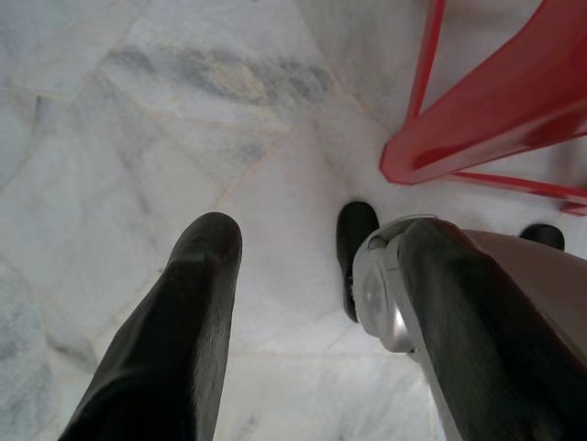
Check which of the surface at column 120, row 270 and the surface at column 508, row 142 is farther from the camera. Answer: The surface at column 120, row 270.
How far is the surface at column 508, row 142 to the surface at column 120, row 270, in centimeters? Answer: About 64.9 centimetres.
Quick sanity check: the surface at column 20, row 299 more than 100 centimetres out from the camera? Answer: No.
